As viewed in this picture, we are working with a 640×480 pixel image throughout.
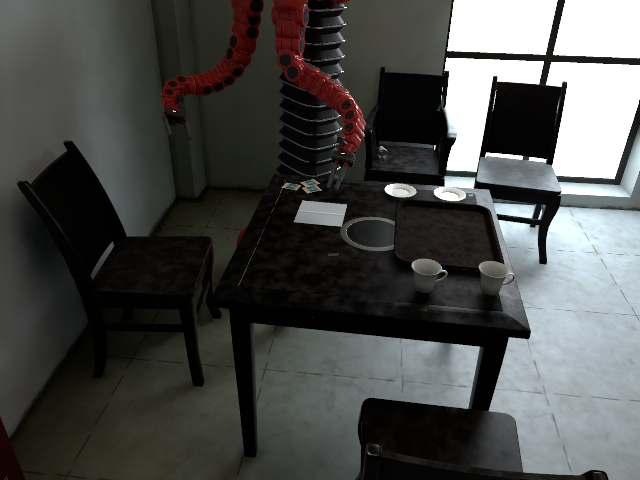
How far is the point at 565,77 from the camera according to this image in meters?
3.61

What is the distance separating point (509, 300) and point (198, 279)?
3.947 ft

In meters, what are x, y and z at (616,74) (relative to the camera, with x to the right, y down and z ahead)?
(1.914, -1.068, 3.571)

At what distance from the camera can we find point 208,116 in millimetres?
3722

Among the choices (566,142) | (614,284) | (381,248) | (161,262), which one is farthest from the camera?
(566,142)

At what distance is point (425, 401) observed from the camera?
2289mm

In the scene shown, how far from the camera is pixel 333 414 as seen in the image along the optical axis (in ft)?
7.29

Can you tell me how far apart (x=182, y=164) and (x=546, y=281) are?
93.71 inches

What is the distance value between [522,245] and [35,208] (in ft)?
8.74

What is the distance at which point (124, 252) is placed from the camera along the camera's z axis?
2373 millimetres

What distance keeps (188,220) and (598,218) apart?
8.913 ft

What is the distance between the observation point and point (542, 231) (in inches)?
123.09

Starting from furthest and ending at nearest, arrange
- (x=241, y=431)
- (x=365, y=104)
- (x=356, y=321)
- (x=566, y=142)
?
(x=566, y=142)
(x=365, y=104)
(x=241, y=431)
(x=356, y=321)

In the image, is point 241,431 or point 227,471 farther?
point 241,431

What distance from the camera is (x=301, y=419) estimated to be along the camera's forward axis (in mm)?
2196

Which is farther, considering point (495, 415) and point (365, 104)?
point (365, 104)

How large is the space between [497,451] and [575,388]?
3.385 ft

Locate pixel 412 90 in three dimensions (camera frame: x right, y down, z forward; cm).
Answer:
(57.2, -92.5, 342.2)

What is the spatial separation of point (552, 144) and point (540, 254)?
0.66 metres

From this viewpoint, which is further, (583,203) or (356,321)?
(583,203)

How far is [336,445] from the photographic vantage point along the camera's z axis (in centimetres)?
209.3

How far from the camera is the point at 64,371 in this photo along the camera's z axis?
2.40 metres

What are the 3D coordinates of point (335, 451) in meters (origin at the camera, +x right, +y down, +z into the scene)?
(0.058, 0.791, 2.069)
